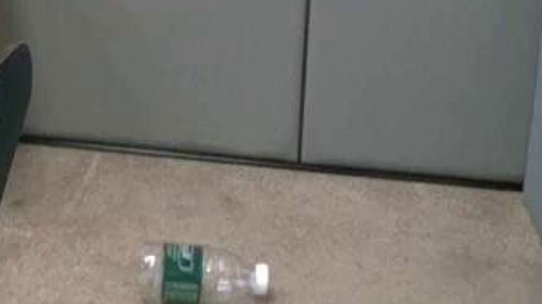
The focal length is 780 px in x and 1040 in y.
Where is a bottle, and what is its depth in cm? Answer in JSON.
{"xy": [180, 272], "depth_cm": 94.9}
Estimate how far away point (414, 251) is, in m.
1.139
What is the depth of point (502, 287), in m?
1.089
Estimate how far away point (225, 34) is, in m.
1.260
